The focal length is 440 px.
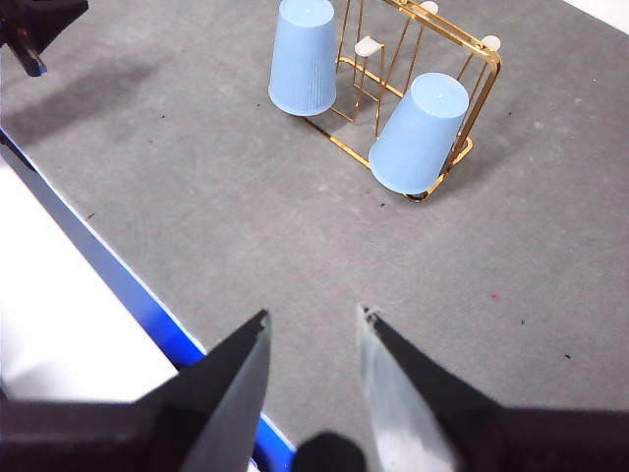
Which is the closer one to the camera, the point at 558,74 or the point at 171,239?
the point at 171,239

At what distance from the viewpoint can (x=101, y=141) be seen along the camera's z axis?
53.2cm

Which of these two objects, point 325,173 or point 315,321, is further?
point 325,173

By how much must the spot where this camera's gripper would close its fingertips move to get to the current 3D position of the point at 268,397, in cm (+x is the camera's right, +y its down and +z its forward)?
(-5.0, 12.6, 27.9)

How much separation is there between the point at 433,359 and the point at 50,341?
1.212ft

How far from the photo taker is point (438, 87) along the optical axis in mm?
407

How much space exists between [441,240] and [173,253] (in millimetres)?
296

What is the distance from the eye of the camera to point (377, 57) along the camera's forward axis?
0.64 meters

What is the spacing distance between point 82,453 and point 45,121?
1.959ft

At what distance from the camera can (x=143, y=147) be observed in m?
0.53

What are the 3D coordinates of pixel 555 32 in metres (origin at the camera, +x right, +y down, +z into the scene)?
(0.360, -0.311, 0.685)

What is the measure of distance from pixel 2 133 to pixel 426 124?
48.8 centimetres

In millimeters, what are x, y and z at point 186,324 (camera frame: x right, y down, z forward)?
(-134, 89, 438)

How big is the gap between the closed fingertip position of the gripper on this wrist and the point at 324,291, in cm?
33.4

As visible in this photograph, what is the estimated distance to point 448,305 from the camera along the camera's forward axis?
18.45 inches

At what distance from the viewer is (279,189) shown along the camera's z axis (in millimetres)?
520

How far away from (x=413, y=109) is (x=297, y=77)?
0.15 metres

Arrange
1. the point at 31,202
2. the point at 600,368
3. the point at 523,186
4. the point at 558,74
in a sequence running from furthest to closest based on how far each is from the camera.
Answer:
the point at 558,74, the point at 523,186, the point at 31,202, the point at 600,368

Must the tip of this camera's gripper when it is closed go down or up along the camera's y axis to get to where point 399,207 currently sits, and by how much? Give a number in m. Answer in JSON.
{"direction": "up", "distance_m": 0.057}

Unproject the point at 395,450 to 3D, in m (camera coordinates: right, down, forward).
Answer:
(0.016, 0.047, 0.097)

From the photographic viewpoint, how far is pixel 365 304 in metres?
0.46

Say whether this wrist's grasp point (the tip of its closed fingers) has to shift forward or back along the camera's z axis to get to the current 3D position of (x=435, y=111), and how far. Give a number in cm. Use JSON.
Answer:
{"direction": "forward", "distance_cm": 26.1}

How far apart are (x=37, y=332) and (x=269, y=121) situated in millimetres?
345

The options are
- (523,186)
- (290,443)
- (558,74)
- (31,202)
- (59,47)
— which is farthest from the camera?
(558,74)

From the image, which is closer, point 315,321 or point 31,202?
point 315,321

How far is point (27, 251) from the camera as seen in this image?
18.18 inches

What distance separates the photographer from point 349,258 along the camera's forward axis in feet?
1.59
